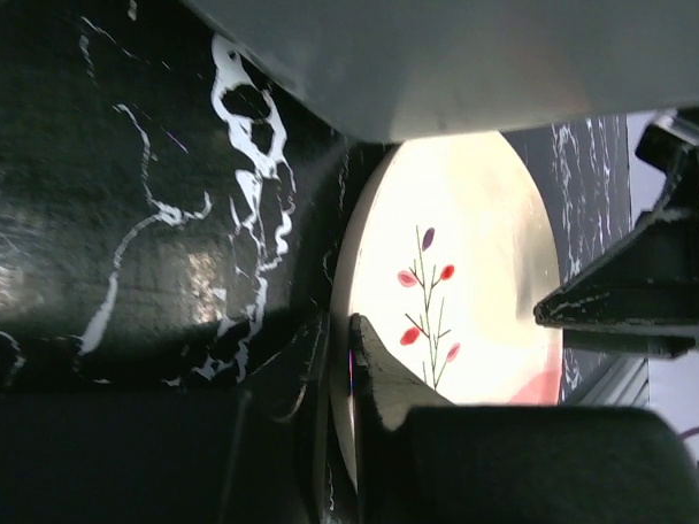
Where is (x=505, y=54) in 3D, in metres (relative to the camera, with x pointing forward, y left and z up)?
(0.094, -0.032, 0.043)

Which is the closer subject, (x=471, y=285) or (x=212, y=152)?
(x=212, y=152)

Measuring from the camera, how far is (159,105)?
11.5cm

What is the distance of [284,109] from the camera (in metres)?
0.147

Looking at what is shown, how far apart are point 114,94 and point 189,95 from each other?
0.066ft

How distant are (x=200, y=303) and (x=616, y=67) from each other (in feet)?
0.368

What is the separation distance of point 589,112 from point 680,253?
0.165m

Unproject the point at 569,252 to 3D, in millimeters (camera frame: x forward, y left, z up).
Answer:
(367, -181, 8)

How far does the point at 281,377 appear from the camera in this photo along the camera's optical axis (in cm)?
9.0

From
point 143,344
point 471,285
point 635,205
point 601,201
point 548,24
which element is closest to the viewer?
point 548,24

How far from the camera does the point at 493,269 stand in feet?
0.788

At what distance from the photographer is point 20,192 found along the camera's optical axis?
0.092 m

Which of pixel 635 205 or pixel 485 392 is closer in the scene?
pixel 485 392

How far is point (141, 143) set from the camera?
112 mm

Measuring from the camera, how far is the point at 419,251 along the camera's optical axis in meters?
0.191

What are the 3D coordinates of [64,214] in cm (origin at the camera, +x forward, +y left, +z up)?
(9.8, 6.3, 1.1)

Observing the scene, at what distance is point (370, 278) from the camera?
16.6cm

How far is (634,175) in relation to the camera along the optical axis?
567 millimetres

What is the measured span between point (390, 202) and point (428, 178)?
30 millimetres

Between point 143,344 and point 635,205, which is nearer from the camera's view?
point 143,344

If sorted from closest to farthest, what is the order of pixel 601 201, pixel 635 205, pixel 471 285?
pixel 471 285 < pixel 601 201 < pixel 635 205

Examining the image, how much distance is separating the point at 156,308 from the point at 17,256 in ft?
0.104
